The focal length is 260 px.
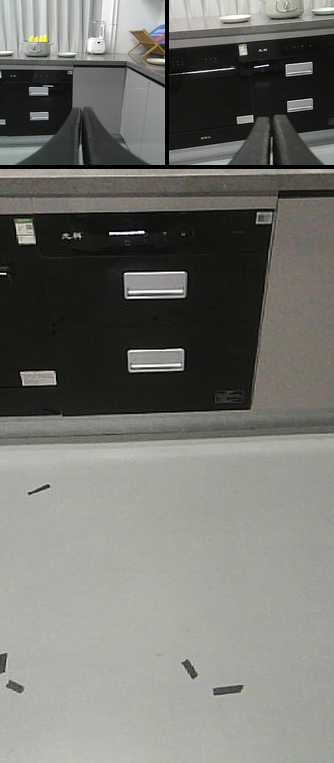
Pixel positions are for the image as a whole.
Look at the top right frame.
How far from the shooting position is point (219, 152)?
1.661 m

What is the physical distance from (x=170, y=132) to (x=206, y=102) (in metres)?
0.276

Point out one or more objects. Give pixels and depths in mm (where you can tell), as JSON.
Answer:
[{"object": "grey-green pot", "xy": [284, 7], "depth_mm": 1437}, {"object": "counter", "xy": [265, 22]}, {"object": "pale green plate", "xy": [327, 10], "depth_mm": 1517}, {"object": "cream plate", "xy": [234, 18]}]

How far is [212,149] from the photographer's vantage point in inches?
64.38

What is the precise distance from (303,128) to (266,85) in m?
0.392

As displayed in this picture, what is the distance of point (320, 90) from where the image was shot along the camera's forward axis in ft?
5.058

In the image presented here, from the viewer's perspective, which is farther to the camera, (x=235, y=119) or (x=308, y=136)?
(x=308, y=136)

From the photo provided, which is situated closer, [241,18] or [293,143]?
[293,143]

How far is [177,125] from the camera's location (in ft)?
5.048

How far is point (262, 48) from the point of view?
55.10 inches

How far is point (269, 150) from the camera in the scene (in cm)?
7.5

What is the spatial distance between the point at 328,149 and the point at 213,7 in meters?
1.275

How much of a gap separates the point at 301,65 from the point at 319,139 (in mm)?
521

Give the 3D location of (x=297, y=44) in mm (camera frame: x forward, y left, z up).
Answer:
(1430, -256, 211)

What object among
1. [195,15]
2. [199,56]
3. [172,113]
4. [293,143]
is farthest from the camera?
[195,15]

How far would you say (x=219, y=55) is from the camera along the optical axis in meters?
1.400

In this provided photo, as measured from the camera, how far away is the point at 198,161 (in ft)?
5.474

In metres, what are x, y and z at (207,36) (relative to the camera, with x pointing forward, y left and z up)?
(1.371, 0.233, 0.242)
